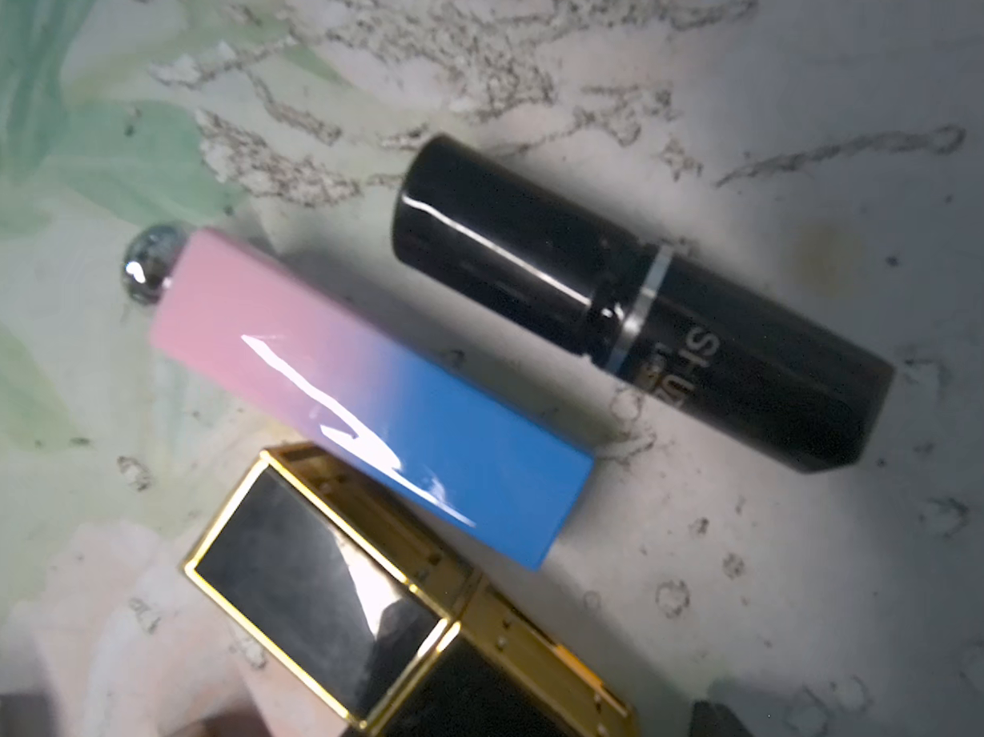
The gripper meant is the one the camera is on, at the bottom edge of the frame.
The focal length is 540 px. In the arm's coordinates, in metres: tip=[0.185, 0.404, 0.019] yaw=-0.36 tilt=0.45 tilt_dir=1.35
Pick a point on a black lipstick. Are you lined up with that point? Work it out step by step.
Black lipstick: pixel (677, 330)
Where the gripper would land: (529, 728)
Error right in the picture ≈ 0.022 m
Error up in the picture ≈ 0.063 m
Picture right, in the arm's axes = (cos(yaw), sin(yaw)) = (cos(-0.36), sin(-0.36)) = (0.936, -0.352)
Picture up, in the arm's axes = (-sin(yaw), cos(yaw)) = (0.352, 0.936)
Move = error right * picture right + error up * picture up = 0.022 * (0.936, -0.352) + 0.063 * (0.352, 0.936) = (0.043, 0.051) m
Goal = tip + move = (0.185, 0.404) + (0.043, 0.051) = (0.228, 0.455) m
Distance to move = sqrt(0.043^2 + 0.051^2) = 0.067 m
Lined up (within 0.02 m)? 0.067 >= 0.02, so no
